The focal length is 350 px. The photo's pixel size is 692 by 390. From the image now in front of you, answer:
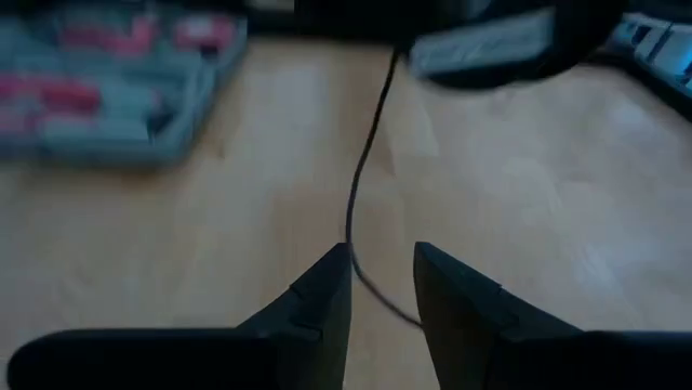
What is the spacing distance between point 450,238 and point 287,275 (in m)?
0.107

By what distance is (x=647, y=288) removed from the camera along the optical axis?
21.4 centimetres

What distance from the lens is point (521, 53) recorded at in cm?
12.1

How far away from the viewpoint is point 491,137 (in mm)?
323

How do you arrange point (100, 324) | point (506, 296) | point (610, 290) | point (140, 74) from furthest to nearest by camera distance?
point (140, 74), point (610, 290), point (100, 324), point (506, 296)

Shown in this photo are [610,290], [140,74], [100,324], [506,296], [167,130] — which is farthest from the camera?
[140,74]

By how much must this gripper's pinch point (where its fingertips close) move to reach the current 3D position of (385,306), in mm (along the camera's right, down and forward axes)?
(9, 41, 82)

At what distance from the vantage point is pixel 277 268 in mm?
202

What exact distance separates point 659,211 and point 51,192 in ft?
1.431

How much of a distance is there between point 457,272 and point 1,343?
0.206 metres

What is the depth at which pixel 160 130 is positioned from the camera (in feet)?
0.816

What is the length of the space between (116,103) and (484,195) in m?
0.293

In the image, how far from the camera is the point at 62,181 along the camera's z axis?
0.772ft

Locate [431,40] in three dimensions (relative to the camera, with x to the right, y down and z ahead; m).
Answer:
(0.032, -0.059, 0.134)

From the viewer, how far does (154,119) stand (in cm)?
25.5

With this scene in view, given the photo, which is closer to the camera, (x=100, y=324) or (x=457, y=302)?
(x=457, y=302)

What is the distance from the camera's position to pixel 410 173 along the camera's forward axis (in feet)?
0.898

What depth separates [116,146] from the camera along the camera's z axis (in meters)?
0.233

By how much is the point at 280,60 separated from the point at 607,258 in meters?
0.359

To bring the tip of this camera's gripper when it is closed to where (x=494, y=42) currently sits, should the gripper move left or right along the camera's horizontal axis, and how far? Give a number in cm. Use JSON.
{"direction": "right", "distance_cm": 4.1}

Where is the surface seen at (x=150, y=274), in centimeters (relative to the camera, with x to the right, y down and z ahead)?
(-10.9, 4.3, 19.1)

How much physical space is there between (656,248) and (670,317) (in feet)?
0.190

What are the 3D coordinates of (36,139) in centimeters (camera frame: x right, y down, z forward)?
(-20.7, -3.8, 23.0)

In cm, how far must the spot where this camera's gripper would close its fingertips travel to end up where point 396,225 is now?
12.6

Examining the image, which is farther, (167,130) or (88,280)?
(167,130)

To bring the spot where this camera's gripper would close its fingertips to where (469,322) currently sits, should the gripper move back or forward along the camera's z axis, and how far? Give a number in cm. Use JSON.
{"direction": "back", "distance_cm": 4.3}

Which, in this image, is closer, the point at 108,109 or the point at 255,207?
the point at 255,207
